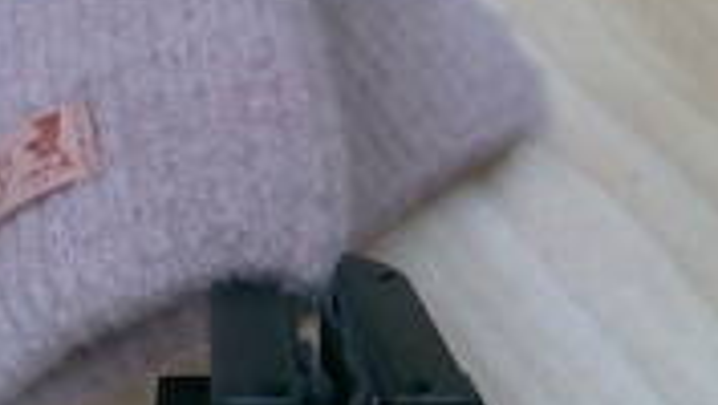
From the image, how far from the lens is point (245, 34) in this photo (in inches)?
4.22

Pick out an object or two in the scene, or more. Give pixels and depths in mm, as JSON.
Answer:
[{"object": "small orange-pink label", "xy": [18, 184], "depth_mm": 122}, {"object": "pale pink ribbed cuff", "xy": [139, 159], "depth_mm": 106}]

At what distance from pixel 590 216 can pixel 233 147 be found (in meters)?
0.090

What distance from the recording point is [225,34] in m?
0.108

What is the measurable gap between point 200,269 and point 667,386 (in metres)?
0.100

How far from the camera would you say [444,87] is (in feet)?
0.509

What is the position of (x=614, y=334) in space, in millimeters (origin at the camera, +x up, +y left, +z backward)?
(-24, -45, -164)

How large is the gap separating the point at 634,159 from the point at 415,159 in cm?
4.8

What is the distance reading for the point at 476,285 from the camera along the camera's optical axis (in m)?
0.163

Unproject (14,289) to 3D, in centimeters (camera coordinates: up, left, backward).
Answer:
(-1.1, 4.5, -11.0)

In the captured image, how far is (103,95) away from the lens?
12.5 cm

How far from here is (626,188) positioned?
173mm

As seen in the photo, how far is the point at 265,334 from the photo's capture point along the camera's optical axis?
0.281 feet

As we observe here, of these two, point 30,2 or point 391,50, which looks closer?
point 30,2

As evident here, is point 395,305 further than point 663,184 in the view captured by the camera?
No

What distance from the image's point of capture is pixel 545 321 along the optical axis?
16.3 cm
